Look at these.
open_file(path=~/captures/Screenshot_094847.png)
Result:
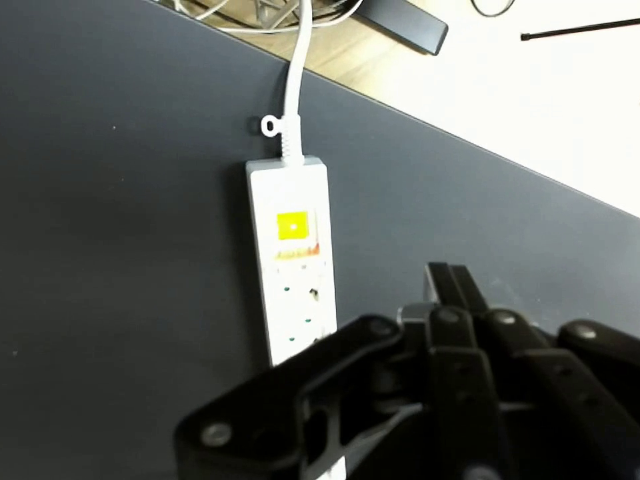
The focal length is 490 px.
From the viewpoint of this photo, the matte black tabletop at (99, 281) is 13.7 in away.
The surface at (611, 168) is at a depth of 53.5 in.
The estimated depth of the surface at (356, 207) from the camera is 14.7 in.
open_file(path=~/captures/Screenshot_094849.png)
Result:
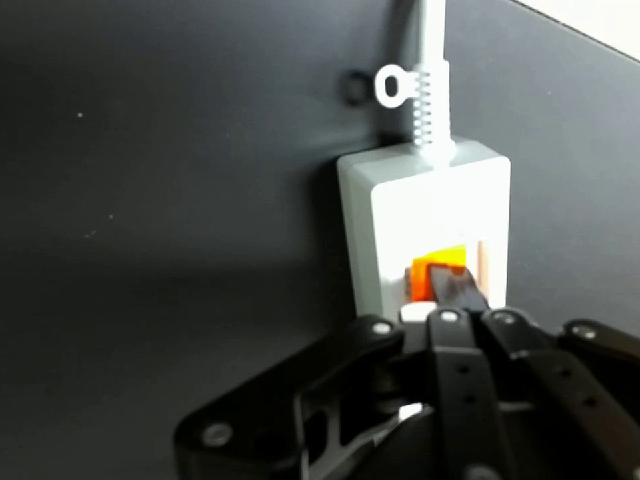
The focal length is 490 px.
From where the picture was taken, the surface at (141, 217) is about 6.7 in away.
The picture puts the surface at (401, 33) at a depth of 6.6 in.
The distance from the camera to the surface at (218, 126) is 6.5 in.
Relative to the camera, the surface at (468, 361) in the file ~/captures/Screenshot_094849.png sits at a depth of 3.9 in.
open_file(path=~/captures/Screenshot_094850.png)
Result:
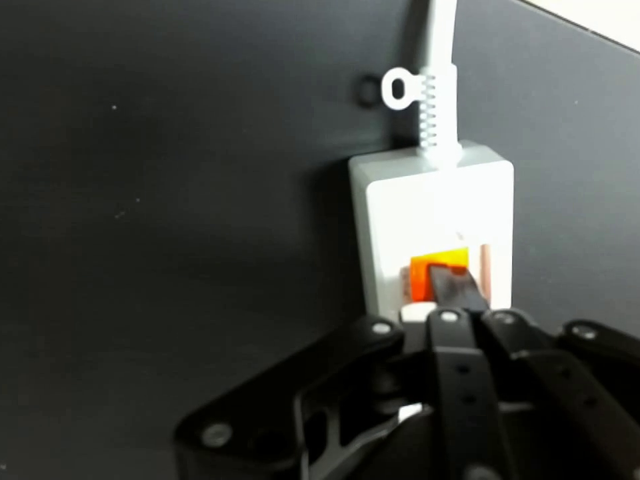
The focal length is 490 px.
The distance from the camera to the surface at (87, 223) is 7.4 in.
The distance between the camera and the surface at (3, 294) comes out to 7.7 in.
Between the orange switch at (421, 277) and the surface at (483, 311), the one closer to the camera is the surface at (483, 311).
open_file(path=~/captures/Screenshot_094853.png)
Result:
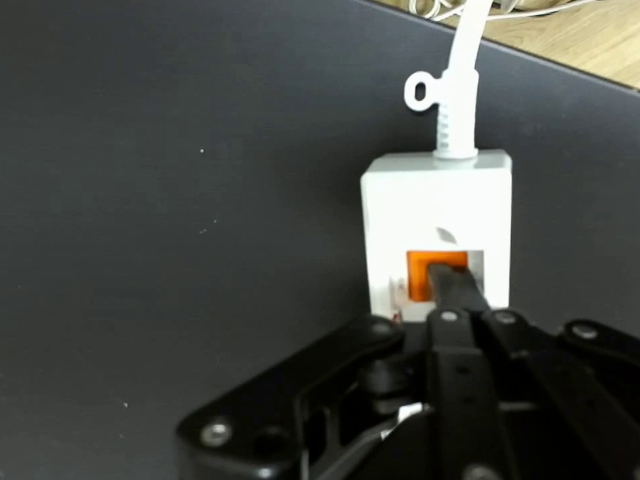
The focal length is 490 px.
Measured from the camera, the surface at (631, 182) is 6.7 in away.
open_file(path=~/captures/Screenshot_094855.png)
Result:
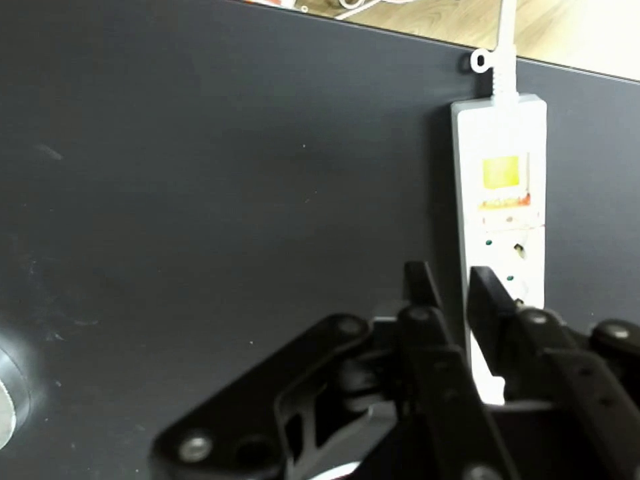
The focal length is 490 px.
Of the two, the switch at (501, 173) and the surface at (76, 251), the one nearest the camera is the switch at (501, 173).
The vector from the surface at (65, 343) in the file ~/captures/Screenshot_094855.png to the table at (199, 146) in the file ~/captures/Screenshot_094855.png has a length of 8.4 in.
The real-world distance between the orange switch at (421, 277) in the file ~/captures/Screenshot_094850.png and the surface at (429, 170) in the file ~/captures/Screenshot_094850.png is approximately 1.5 in.
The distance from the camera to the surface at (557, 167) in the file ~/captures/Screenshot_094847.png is 51.6 in.
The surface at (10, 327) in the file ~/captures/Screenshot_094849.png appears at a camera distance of 6.9 in.
